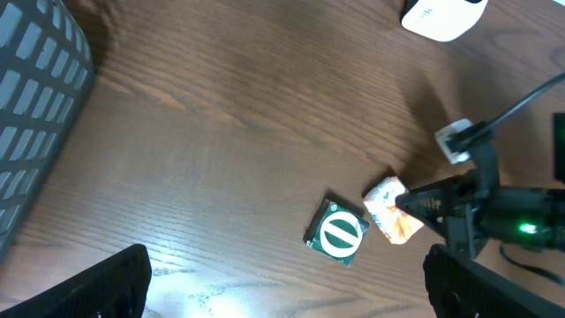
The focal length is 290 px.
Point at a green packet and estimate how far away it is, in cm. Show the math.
Position in the image: (338, 228)
Endpoints: (314, 218), (361, 242)
Size in pixels = √((361 - 314)² + (242 - 218)²) = 53 px
Real size ≈ 6.6 cm
Depth = focal length · real size / size in pixels = 290 · 6.6 / 53 = 36.1 cm
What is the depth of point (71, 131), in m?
0.31
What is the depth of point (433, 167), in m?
0.41
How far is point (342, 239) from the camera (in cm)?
35.5
